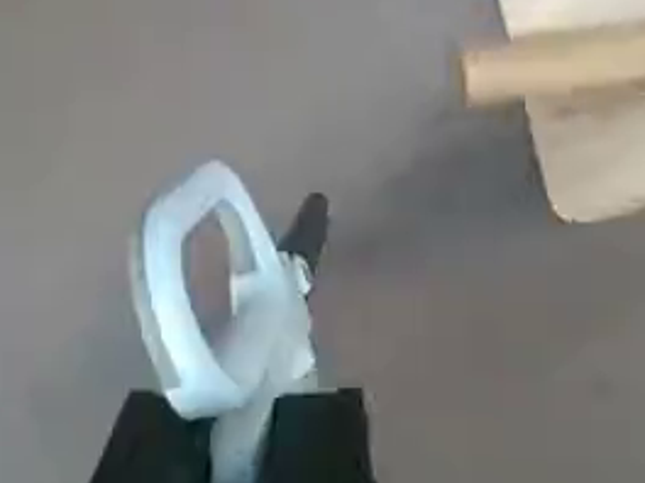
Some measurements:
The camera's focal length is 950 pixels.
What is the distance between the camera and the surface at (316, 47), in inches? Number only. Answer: 19.0
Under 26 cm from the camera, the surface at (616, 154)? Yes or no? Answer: No.
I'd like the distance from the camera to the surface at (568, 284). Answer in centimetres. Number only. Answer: 48.0
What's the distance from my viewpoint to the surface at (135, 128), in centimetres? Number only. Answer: 51.2
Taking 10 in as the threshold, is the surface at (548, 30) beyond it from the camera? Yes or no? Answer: Yes.
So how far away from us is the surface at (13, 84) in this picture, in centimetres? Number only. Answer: 52.1
